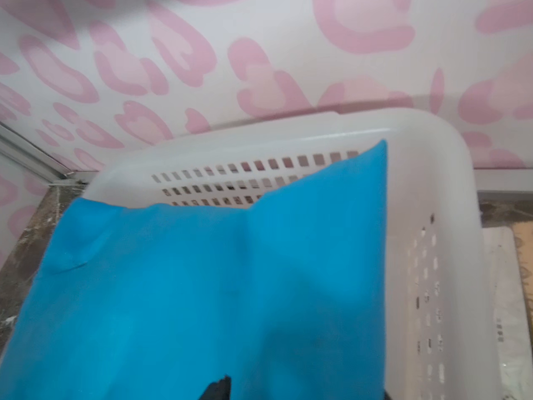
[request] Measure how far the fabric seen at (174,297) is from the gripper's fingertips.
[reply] 9.3 cm
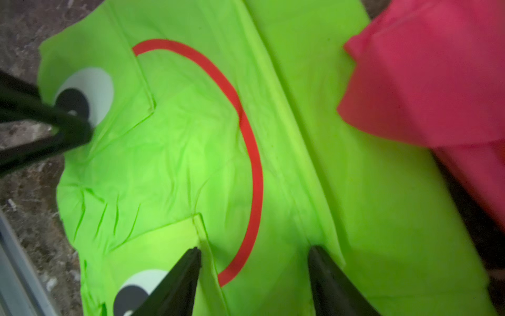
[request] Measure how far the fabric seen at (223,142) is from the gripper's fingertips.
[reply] 6.3 cm
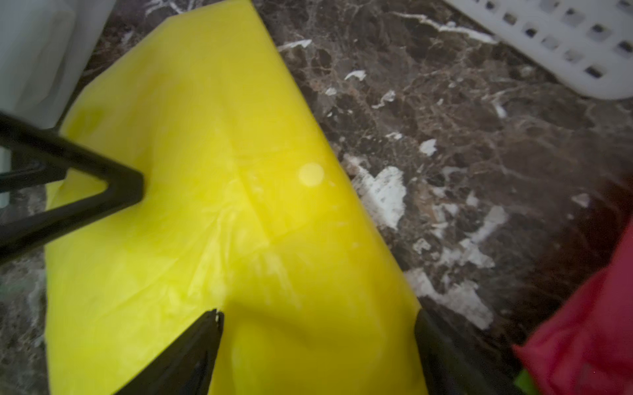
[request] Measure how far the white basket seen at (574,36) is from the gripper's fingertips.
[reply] 15.8 cm
